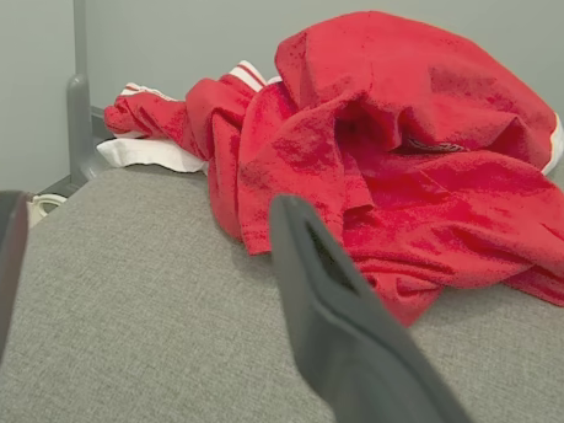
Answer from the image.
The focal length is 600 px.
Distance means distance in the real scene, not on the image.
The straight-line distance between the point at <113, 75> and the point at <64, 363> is 85.8 cm.
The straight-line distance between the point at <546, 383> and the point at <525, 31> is 60.8 cm.
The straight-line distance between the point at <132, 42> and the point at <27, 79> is 30.8 cm.
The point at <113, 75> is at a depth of 107.0 cm.
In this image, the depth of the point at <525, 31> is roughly 83.1 cm.
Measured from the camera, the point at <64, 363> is 30.4 cm away.
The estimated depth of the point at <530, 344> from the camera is 35.6 cm.
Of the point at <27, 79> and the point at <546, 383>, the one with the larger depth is the point at <27, 79>.
